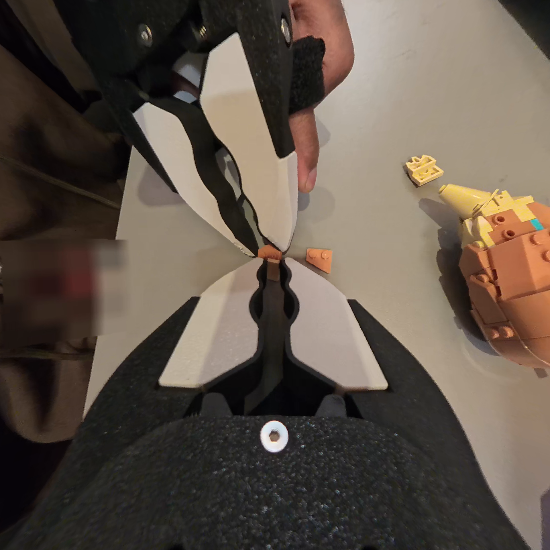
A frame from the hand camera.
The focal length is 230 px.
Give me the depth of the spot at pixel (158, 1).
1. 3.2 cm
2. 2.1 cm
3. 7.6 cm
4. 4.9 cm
3. 7.6 cm
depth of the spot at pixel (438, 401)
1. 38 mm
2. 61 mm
2. 61 mm
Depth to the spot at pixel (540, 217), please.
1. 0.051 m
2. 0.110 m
2. 0.110 m
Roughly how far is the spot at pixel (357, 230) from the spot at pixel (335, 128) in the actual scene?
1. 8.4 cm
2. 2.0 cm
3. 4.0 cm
1. 8.4 cm
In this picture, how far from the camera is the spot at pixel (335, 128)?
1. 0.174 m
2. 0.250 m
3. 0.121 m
1. 0.174 m
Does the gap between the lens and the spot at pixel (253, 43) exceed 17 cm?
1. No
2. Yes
1. No
